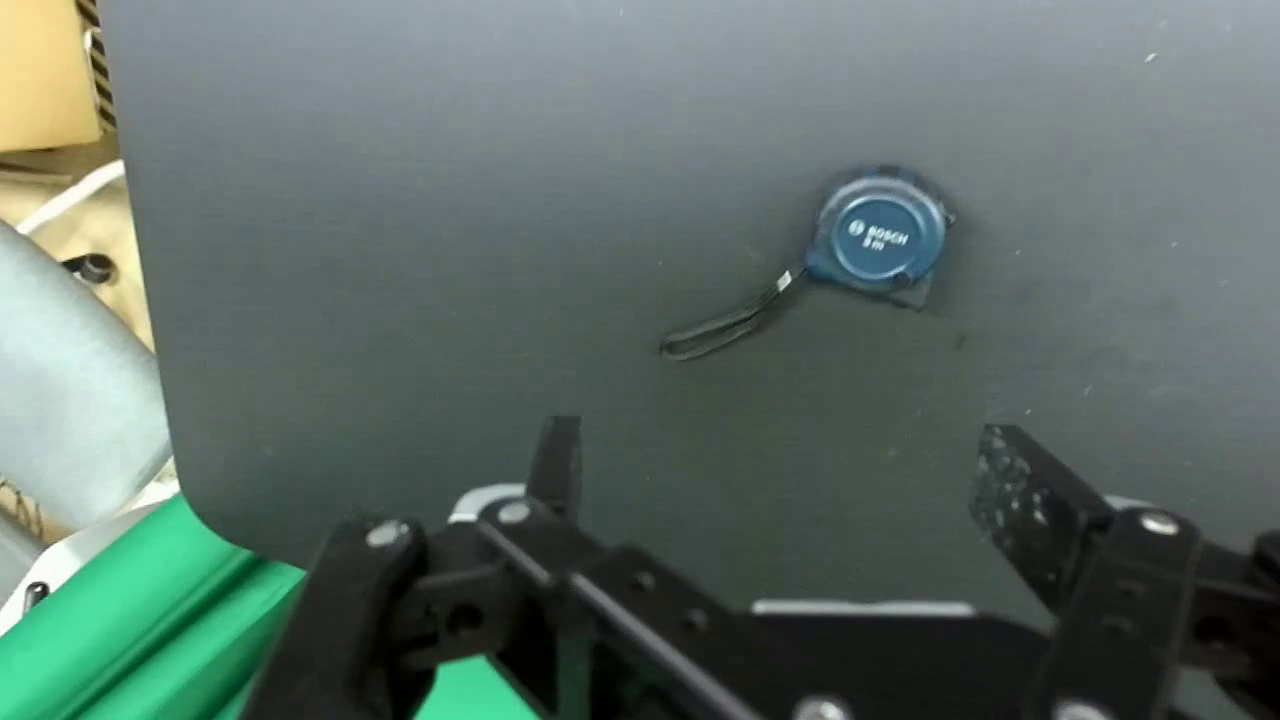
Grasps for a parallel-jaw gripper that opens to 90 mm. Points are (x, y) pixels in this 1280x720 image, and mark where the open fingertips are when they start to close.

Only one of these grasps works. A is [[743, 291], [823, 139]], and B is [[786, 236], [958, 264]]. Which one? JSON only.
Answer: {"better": "B", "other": "misses"}

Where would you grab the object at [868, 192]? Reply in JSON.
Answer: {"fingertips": [[801, 205], [960, 246]]}

